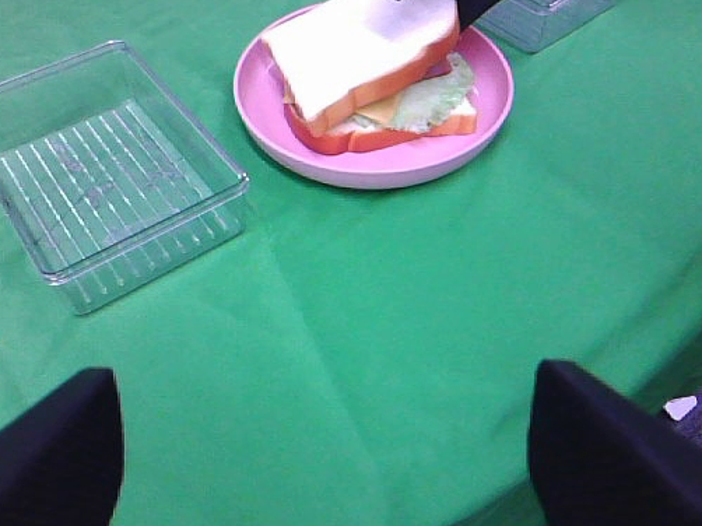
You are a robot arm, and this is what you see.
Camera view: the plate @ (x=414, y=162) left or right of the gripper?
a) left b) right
b)
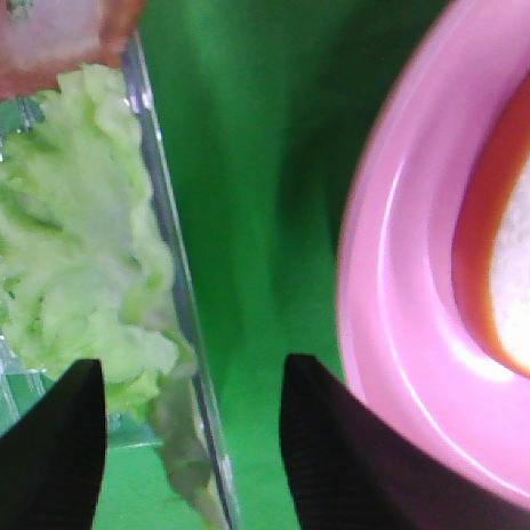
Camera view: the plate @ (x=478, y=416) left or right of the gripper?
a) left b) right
b)
